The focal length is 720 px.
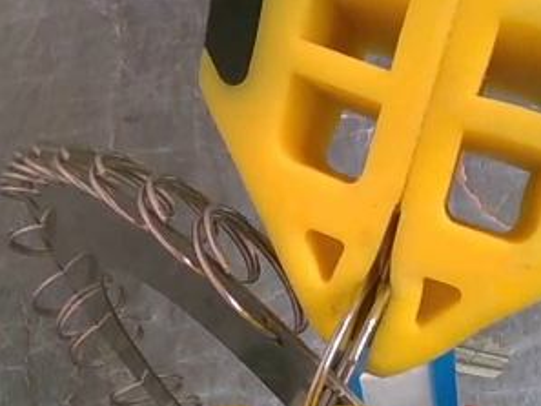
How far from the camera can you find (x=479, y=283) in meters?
0.083

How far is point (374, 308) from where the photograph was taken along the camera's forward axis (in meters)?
0.089

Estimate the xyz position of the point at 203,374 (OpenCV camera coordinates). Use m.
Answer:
(-0.025, 0.063, 0.267)

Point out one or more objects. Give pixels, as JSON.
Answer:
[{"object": "small split ring", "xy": [343, 348]}]

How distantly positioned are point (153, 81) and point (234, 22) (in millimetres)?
264

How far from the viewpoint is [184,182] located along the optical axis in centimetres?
30.9

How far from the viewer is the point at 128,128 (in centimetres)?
32.5

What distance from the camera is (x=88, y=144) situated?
32.1 centimetres

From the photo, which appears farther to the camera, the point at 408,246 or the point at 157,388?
the point at 157,388

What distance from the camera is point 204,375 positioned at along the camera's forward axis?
10.49 inches

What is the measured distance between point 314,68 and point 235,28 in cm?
1.0

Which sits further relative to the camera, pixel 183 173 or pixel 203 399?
pixel 183 173

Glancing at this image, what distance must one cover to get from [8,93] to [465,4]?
0.301 metres

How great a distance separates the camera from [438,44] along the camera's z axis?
0.076 m

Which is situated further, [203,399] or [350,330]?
[203,399]

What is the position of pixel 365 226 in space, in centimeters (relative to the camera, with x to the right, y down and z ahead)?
(1.1, 0.3, 8.5)

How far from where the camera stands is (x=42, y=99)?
13.19 inches

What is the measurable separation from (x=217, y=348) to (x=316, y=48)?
206mm
